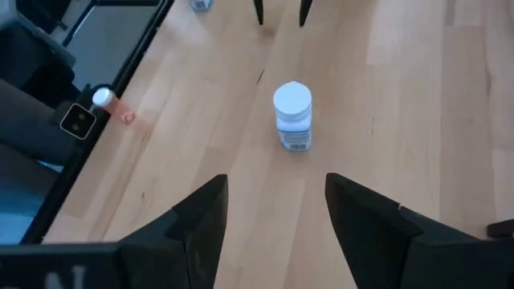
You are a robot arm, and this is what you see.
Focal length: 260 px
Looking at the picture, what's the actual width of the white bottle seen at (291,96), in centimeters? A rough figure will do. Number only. 4
